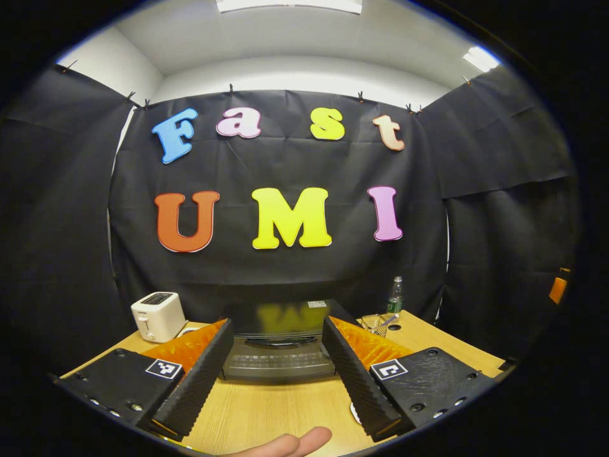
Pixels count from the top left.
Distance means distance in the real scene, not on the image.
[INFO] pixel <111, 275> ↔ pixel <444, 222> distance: 1617 mm
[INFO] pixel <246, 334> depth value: 316 mm
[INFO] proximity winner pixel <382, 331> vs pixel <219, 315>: pixel <382, 331>
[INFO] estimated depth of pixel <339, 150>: 870 mm
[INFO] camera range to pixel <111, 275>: 547 mm
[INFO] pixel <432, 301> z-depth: 868 mm
